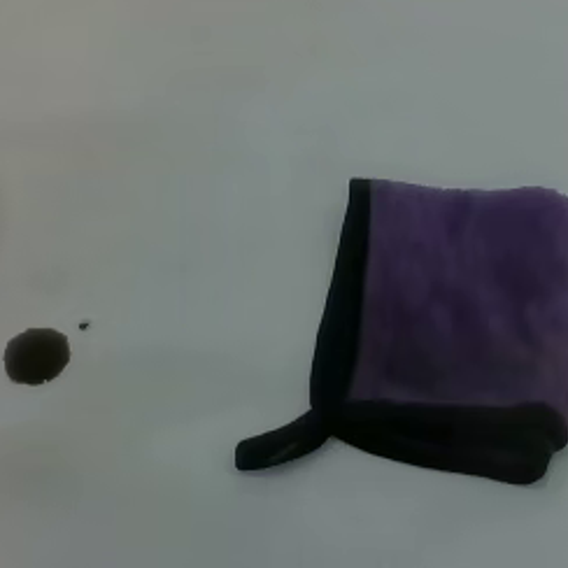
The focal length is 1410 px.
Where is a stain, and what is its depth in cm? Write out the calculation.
Location: (38, 352)
Edge pixels: (3, 357), (68, 357)
Span in the image = 68 − 3 = 65 px
Actual span ≈ 2.6 cm
Depth = focal length × actual span ÷ span in the image = 1410 × 2.6 ÷ 65 = 56.4 cm
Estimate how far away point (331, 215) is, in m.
0.606
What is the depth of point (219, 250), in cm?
59.8
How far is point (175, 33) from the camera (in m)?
0.663
